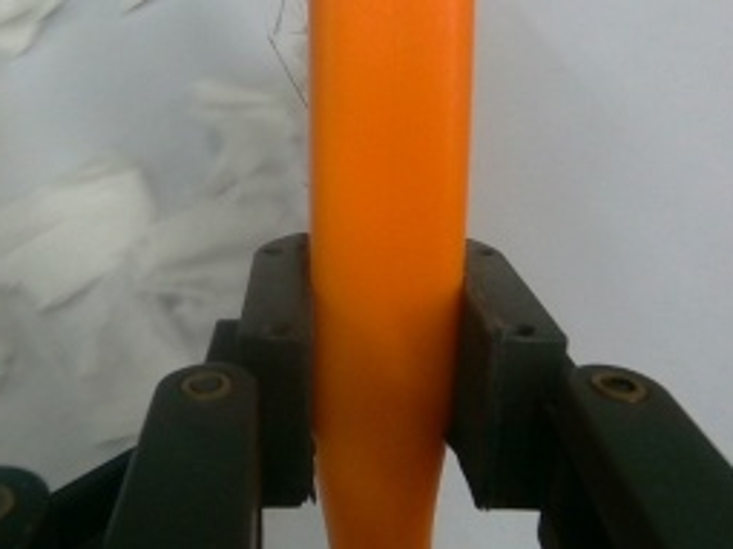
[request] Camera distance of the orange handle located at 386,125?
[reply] Approx. 8.2 cm.
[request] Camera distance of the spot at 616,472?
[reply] Approx. 6.0 cm.
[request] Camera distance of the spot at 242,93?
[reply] Approx. 21.1 cm.
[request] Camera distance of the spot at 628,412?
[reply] Approx. 7.0 cm.
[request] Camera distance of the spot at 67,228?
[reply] Approx. 19.1 cm.
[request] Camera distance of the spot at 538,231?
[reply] Approx. 21.8 cm.
